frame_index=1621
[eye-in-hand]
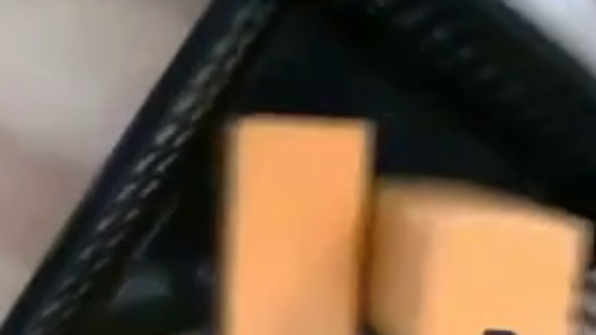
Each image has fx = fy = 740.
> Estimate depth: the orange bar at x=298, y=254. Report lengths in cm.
16.1 centimetres
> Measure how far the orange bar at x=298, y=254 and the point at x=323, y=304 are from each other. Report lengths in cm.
1.3 centimetres
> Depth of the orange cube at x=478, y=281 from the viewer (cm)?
13.9 centimetres
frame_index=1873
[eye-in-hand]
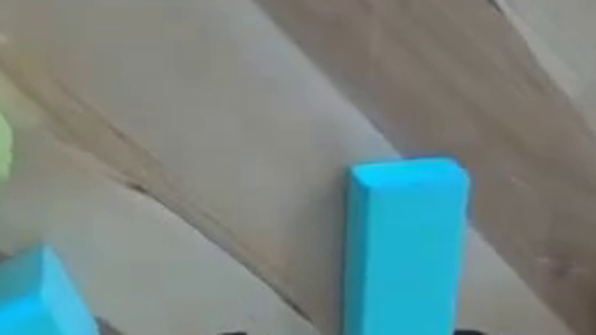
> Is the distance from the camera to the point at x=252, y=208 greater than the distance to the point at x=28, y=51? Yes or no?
yes
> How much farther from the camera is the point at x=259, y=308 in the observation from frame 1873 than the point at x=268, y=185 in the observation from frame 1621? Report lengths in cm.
5.2 centimetres
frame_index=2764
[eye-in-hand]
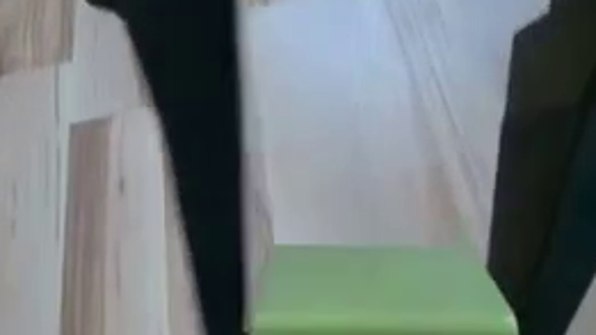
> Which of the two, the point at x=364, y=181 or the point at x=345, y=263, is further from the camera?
the point at x=364, y=181
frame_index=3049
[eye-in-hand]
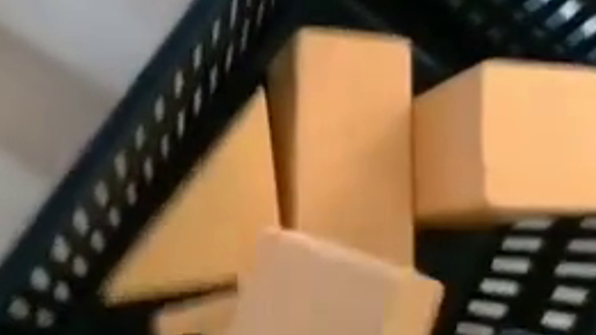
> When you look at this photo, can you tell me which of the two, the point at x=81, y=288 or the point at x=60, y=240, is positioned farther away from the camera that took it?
the point at x=81, y=288
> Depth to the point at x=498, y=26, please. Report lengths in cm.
19.8 centimetres
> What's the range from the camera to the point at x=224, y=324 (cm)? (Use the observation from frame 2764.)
10.9 centimetres
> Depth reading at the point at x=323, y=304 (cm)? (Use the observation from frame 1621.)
16.3 centimetres
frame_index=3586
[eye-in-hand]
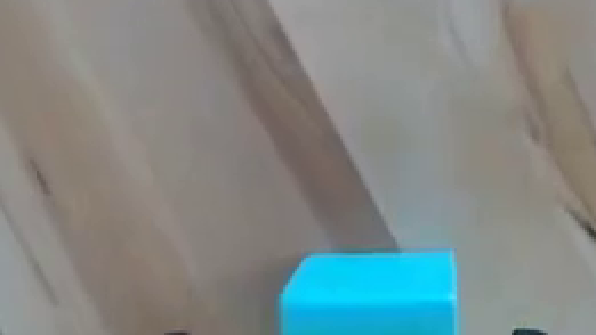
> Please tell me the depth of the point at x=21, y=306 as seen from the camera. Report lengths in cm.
17.2 centimetres
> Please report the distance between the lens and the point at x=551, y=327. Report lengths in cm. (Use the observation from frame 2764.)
11.4 centimetres
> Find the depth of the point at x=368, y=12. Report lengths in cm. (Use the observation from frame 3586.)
14.7 centimetres
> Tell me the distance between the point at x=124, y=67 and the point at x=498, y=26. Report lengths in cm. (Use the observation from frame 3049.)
9.8 centimetres
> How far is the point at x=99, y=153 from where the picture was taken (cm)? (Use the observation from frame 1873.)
18.3 centimetres
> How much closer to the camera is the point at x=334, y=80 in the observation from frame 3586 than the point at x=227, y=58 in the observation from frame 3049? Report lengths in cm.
2.7 centimetres
